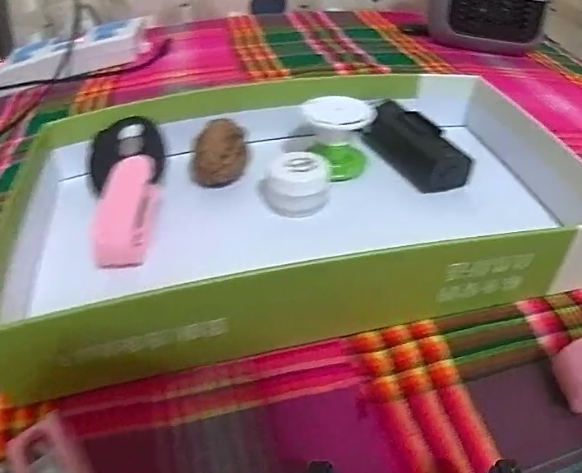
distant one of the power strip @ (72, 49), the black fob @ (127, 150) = The power strip.
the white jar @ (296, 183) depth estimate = 8.2 in.
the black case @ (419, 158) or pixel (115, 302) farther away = The black case @ (419, 158).
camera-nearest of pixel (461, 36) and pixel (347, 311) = Pixel (347, 311).
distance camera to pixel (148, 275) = 7.6 in.
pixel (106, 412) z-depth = 5.8 in.
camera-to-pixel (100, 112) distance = 9.5 in.
